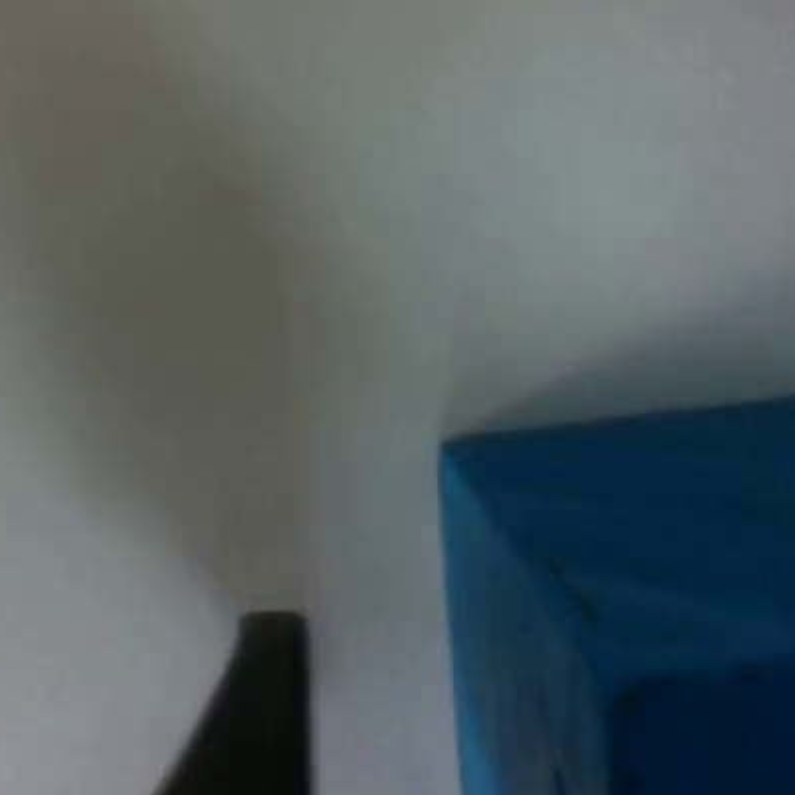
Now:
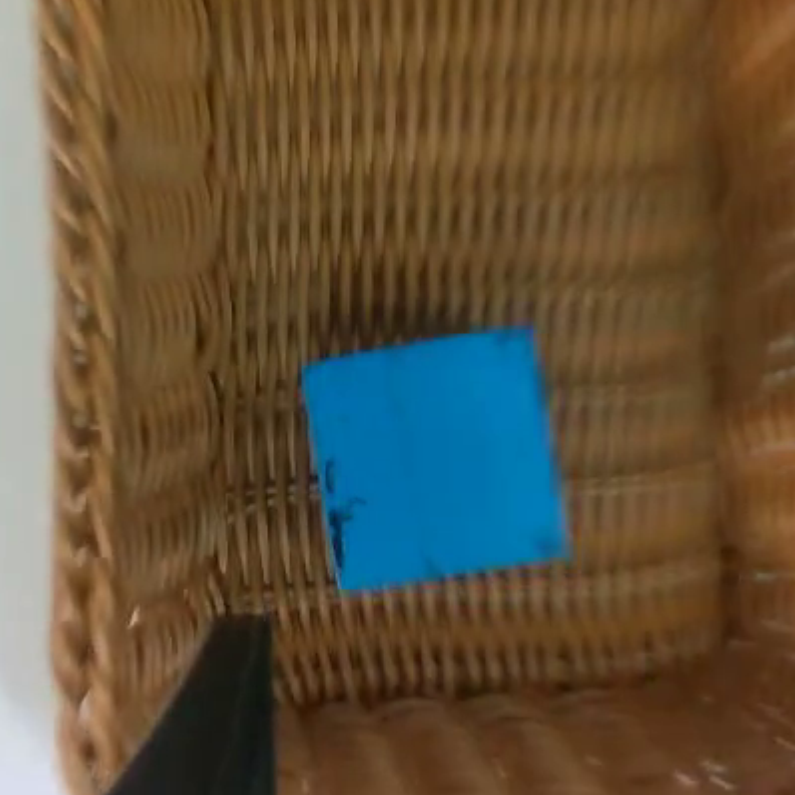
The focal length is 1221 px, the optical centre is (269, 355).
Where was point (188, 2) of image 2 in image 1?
out of view
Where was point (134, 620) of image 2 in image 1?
out of view
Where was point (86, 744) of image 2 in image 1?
out of view
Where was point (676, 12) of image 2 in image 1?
out of view
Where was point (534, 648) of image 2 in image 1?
out of view
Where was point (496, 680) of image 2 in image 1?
out of view
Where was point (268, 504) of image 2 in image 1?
out of view
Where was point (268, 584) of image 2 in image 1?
out of view
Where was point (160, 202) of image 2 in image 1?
out of view
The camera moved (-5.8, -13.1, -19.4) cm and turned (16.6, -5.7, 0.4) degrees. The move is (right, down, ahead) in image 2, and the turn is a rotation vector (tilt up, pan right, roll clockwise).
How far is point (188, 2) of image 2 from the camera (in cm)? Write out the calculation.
Same point in image 1: out of view, so can't triangulate
Estimated depth ≈ 31.5 cm
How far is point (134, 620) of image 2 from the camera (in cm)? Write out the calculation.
Same point in image 1: out of view, so can't triangulate
Estimated depth ≈ 28.3 cm
